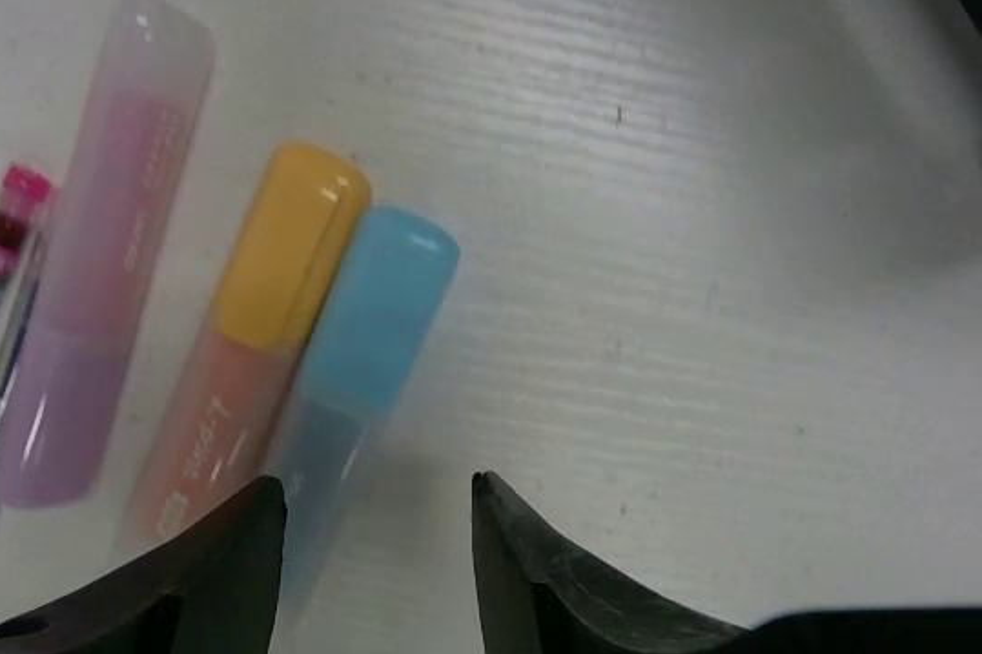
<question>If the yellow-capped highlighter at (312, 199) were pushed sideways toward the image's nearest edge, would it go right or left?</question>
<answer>Left.</answer>
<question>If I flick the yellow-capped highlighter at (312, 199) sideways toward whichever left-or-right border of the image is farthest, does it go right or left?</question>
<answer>Right.</answer>
